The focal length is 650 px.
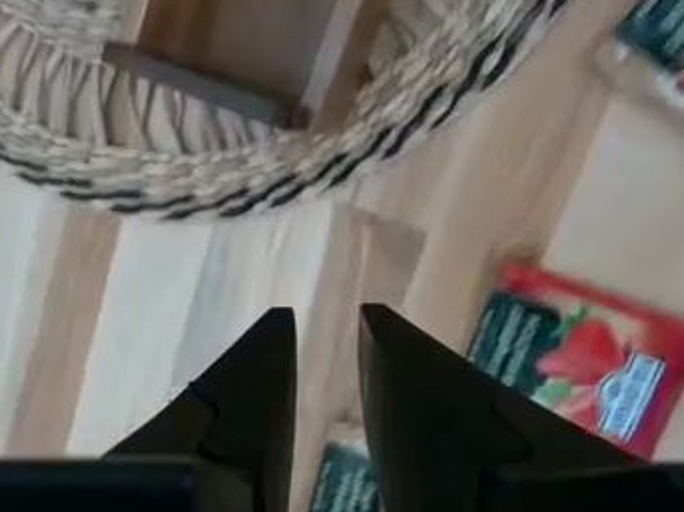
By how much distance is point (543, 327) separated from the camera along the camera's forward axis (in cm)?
25.8

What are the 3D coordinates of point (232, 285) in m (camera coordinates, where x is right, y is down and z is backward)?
(-0.049, 0.013, -0.284)

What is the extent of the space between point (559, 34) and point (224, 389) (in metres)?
0.211

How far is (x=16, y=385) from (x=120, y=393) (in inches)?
2.41

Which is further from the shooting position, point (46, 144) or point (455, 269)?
point (46, 144)

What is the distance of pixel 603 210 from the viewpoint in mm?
248

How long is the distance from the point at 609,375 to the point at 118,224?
0.214 m

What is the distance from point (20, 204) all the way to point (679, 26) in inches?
11.15

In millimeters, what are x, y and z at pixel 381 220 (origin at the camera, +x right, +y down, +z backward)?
(15, -15, -265)

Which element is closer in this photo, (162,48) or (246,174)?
(162,48)

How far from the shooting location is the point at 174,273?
11.37 inches

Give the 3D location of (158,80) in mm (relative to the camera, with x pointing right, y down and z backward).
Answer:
(-59, -56, -198)

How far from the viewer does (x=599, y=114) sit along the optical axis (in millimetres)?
242

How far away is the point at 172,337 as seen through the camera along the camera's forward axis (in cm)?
29.6

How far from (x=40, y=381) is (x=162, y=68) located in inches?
7.75

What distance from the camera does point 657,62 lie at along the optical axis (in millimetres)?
232

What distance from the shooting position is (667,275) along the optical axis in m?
0.248

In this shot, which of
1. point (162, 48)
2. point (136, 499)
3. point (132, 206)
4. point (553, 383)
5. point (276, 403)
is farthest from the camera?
point (132, 206)

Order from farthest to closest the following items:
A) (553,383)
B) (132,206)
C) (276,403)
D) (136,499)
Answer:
(132,206) → (553,383) → (276,403) → (136,499)

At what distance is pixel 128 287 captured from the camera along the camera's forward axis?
295mm

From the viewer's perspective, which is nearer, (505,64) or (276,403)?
(276,403)

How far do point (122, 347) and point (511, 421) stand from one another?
10.40 inches

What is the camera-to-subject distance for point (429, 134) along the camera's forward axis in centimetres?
25.2
